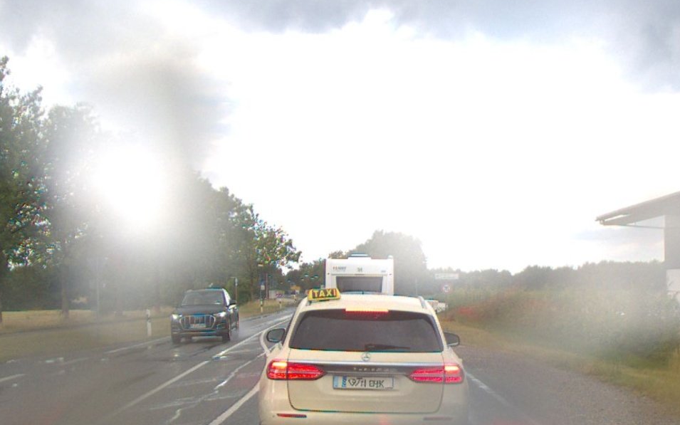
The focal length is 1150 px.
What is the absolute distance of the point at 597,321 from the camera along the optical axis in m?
37.3

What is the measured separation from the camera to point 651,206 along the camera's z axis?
75264mm

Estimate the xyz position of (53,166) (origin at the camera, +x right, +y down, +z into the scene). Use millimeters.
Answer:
(-14019, -2142, 56968)

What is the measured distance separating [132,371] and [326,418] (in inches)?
573

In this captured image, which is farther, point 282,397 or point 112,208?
point 112,208

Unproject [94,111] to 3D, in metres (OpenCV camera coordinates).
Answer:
(-14.63, -5.73, 69.62)

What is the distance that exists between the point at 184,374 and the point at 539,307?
100ft

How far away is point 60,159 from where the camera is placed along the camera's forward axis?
2319 inches

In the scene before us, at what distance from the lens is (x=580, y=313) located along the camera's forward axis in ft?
133

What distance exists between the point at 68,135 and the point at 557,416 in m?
47.0

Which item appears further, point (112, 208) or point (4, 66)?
point (112, 208)

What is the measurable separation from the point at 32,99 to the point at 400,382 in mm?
48591

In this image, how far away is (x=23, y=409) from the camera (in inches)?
627

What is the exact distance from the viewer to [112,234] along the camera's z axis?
67.8 metres

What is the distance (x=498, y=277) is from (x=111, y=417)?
178ft

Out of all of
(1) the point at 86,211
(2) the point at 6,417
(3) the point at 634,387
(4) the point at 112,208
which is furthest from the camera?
(4) the point at 112,208

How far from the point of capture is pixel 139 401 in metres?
16.3

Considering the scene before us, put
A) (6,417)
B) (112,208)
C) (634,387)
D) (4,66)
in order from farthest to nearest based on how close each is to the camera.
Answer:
(112,208), (4,66), (634,387), (6,417)

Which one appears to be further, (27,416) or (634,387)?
(634,387)

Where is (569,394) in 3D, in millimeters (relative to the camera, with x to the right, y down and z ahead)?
(3721, 2799, 18392)

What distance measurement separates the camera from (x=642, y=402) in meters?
17.3

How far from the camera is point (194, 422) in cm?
1327

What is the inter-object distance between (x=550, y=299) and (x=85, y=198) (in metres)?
32.0
